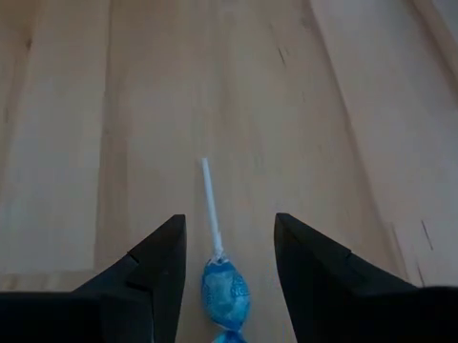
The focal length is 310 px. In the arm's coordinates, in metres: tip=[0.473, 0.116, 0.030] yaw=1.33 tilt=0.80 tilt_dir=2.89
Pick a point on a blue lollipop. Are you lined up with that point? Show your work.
Blue lollipop: pixel (225, 292)
Where the gripper would land if lowered straight down: (215, 246)
Offset right in the image: about 0.003 m
Offset up in the image: about -0.020 m
Image right, in the arm's axes = (cos(yaw), sin(yaw)) = (cos(1.33), sin(1.33)) = (0.238, 0.971)
Image up, in the arm's axes = (-sin(yaw), cos(yaw)) = (-0.971, 0.238)
Move = offset right * image right + offset up * image up = 0.003 * (0.238, 0.971) + (-0.020) * (-0.971, 0.238) = (0.020, -0.002) m
New position = tip + move = (0.473, 0.116) + (0.020, -0.002) = (0.493, 0.114) m
Length of the move = sqrt(0.020^2 + (-0.002)^2) = 0.02010 m
Lined up (within 0.02 m)? 0.02010 >= 0.02, so no
